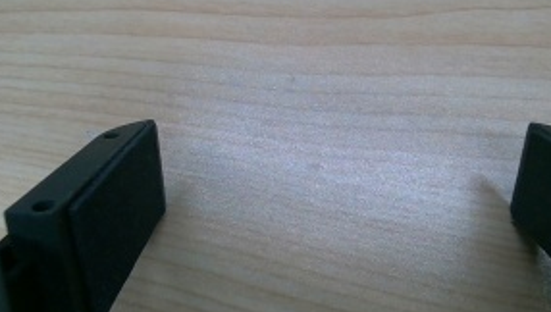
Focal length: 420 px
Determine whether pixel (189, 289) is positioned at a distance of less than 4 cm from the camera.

No.

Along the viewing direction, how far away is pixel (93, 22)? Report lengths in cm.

About 12.7 cm.

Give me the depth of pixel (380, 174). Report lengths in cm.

About 10.4 cm.

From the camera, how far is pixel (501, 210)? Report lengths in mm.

About 99 mm.

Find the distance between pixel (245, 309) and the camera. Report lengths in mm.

About 93 mm.

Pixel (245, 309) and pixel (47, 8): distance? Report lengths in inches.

About 4.2 in.

